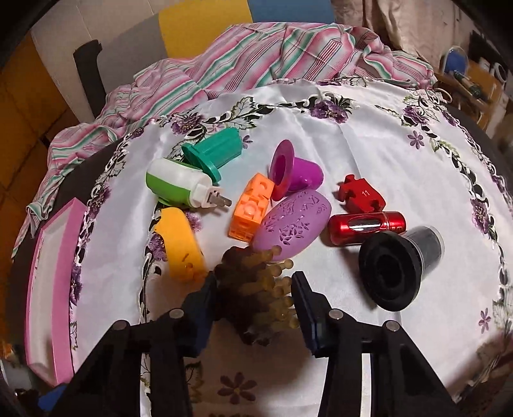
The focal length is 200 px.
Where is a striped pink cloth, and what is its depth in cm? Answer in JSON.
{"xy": [256, 61], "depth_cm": 40.7}
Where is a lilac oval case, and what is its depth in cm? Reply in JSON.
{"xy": [293, 223], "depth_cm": 14.3}
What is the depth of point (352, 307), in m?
0.128
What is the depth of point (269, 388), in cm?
10.5
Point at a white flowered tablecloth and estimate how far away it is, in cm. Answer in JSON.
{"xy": [369, 134], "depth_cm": 22.0}
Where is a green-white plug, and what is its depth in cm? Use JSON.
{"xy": [176, 186], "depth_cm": 16.0}
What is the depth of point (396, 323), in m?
0.062
